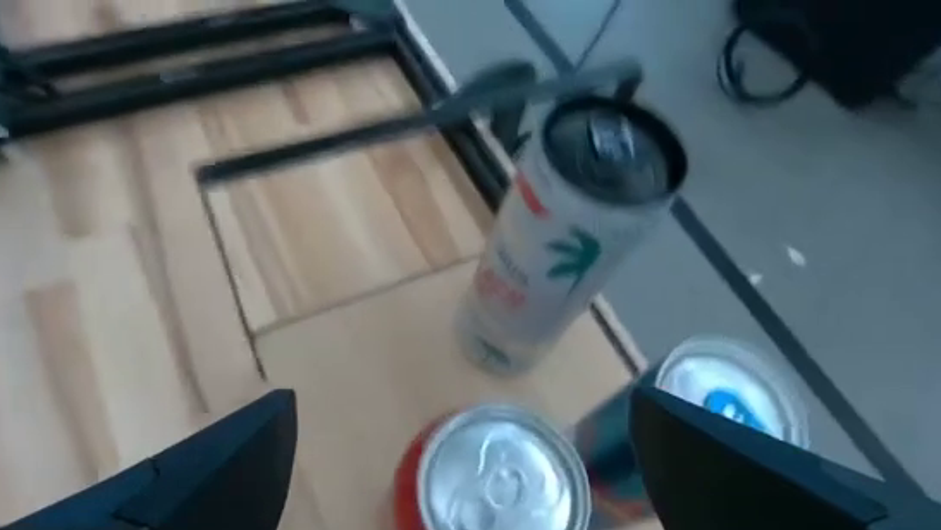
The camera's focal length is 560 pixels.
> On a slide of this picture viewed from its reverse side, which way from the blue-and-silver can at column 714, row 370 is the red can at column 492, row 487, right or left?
Right
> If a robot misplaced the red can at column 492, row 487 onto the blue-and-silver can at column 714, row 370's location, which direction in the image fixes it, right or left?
Left
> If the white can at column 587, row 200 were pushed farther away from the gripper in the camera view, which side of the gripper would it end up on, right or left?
Right
